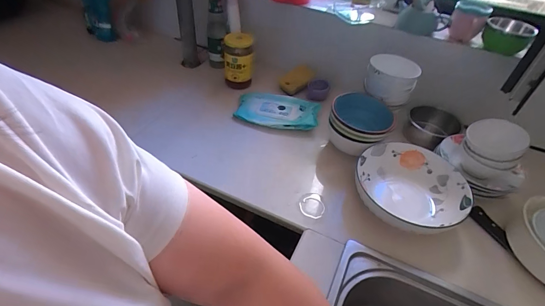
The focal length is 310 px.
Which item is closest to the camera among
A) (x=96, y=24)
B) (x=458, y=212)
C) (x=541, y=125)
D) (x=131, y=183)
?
(x=131, y=183)

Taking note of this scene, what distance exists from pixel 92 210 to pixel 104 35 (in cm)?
111.9

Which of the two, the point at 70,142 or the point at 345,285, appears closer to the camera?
the point at 70,142

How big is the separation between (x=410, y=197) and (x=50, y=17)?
1330mm

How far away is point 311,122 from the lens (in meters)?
0.85

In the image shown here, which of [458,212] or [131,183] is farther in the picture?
[458,212]

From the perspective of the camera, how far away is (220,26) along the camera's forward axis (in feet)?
2.95

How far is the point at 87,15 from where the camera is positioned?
1.04 m

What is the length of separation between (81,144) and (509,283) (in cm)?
73.5

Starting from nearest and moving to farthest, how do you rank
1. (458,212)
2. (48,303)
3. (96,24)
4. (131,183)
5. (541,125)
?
1. (48,303)
2. (131,183)
3. (458,212)
4. (541,125)
5. (96,24)

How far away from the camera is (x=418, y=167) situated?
2.395 feet

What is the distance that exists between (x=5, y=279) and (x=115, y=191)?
2.55 inches

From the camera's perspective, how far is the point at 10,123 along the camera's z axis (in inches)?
5.96

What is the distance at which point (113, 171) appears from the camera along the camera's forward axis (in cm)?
19.0

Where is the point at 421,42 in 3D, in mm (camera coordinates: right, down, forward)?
(395, -294, 816)

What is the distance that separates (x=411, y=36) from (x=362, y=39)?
5.23 inches

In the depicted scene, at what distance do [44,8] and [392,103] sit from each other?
4.075 ft

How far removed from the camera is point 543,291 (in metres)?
0.57

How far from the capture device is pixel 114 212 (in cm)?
18.5

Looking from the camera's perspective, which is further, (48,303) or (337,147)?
(337,147)

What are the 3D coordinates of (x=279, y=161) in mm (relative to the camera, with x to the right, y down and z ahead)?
(16, 22, 750)

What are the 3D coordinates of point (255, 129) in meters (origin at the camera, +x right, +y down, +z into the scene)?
(-0.046, -0.064, 0.850)

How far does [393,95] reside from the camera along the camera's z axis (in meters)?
0.77
